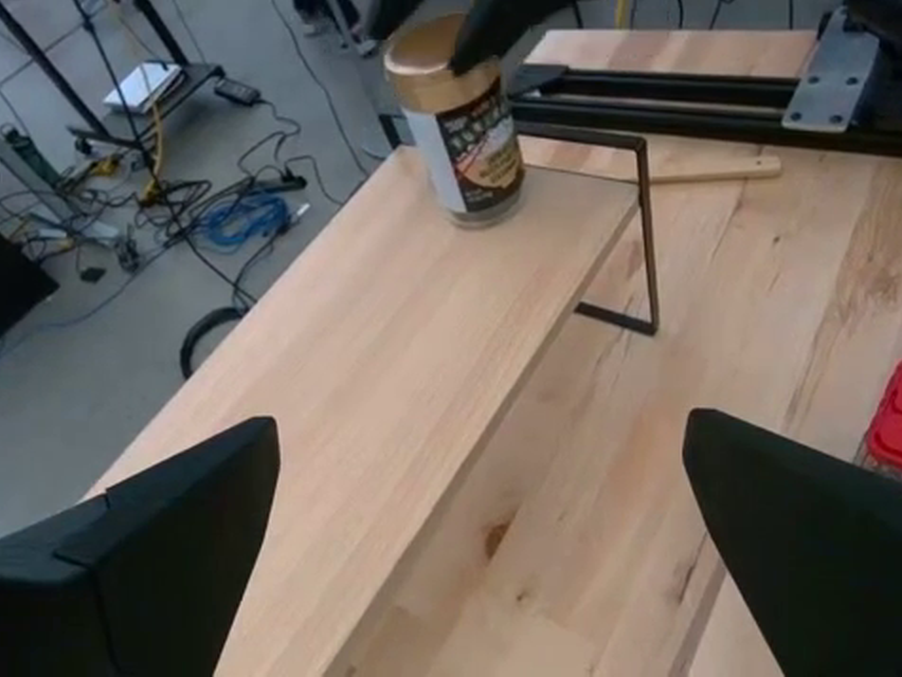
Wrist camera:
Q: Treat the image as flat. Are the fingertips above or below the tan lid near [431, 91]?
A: below
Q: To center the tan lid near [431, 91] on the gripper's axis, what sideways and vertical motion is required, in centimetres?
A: 1.0 cm left, then 6.9 cm up
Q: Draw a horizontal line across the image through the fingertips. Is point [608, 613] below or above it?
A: below
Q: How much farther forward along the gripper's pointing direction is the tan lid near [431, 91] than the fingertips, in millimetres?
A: ~245 mm
